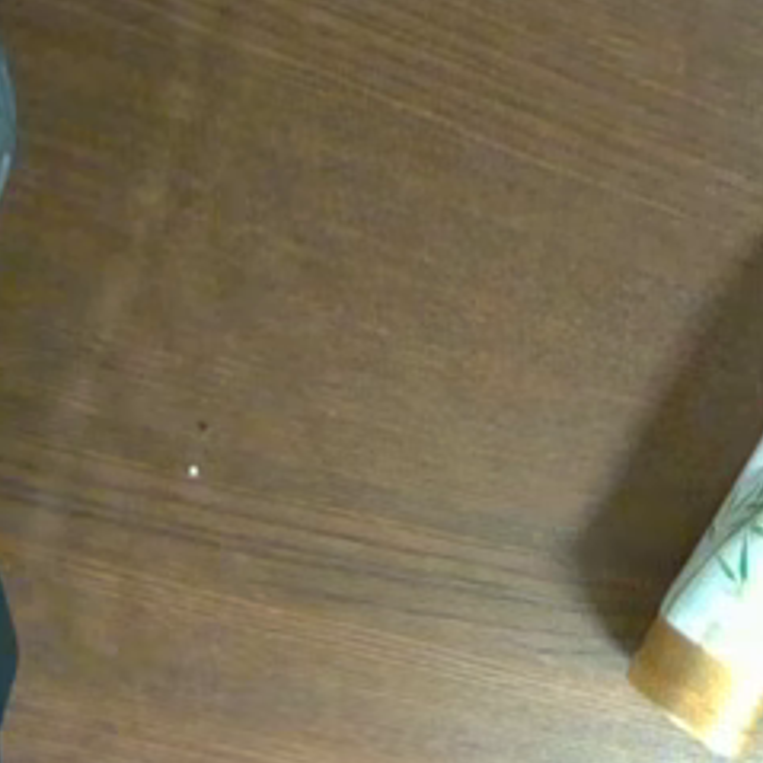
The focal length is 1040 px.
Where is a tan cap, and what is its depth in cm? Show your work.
Location: (713, 700)
Edge pixels: (640, 654), (753, 727)
Size in the image = √((753 − 640)² + (727 − 654)²) = 135 px
Physical size ≈ 4.4 cm
Distance = focal length × physical size ÷ size in the image = 1040 × 4.4 ÷ 135 = 33.9 cm
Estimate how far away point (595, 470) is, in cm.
39.0
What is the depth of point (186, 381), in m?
0.361
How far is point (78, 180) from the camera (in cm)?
35.4
